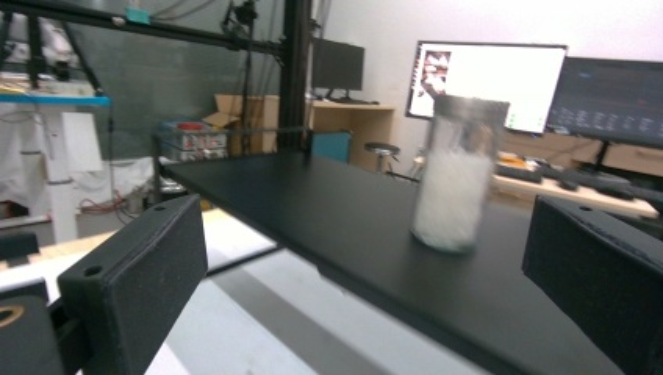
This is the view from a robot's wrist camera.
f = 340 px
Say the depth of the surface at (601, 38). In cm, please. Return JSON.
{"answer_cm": 222.1}

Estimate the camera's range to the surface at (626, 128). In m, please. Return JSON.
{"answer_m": 1.324}

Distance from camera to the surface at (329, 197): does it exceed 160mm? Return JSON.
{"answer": true}

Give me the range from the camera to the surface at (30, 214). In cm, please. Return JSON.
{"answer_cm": 194.9}

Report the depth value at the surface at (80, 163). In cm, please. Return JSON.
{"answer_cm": 240.6}

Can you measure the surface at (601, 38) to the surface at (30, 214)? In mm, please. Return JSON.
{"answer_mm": 3700}

